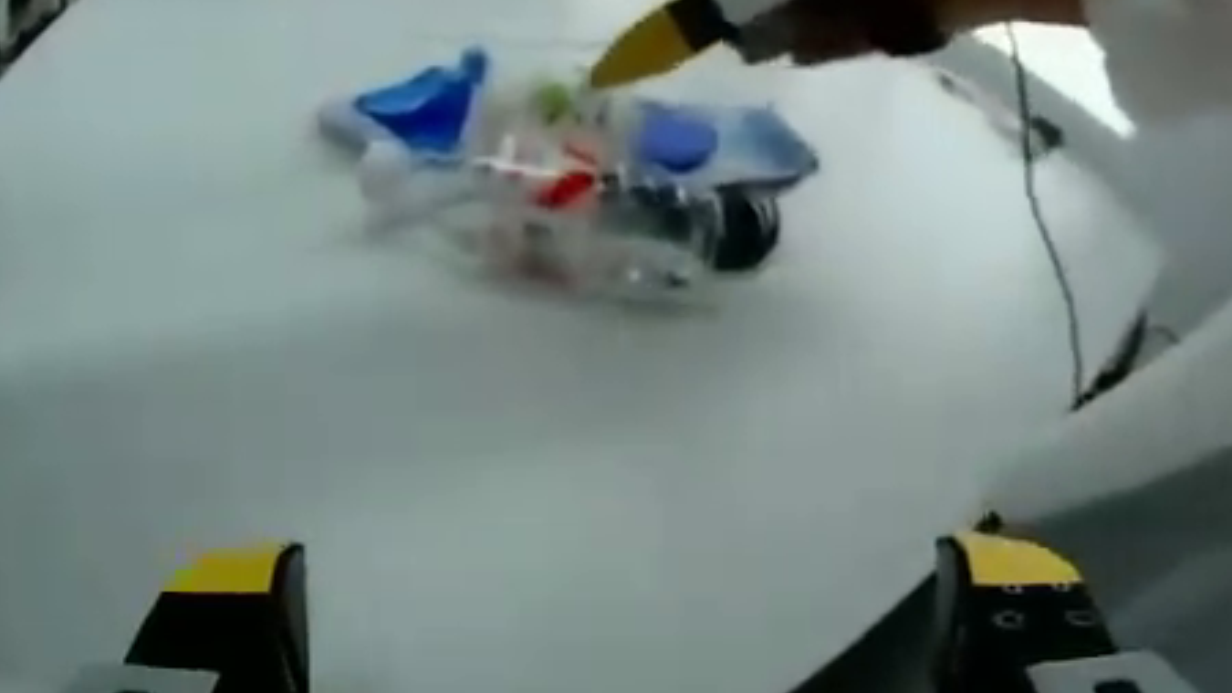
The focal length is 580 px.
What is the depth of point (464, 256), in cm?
28.3
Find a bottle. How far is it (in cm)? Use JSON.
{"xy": [551, 217], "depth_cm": 25.6}
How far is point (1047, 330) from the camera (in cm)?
41.4
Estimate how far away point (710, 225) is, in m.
0.289
